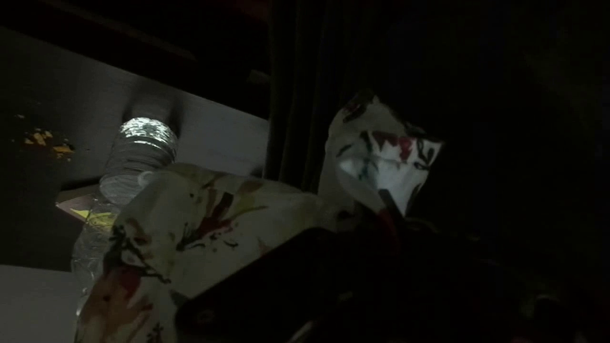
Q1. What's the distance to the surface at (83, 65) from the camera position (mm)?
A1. 317 millimetres.

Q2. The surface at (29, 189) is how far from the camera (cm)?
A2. Depth: 46 centimetres.

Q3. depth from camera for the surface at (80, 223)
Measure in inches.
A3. Close to 21 inches.

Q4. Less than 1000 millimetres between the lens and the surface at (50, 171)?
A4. yes

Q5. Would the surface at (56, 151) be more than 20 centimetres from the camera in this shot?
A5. yes

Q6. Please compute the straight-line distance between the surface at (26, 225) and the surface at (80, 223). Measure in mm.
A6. I get 78 millimetres.

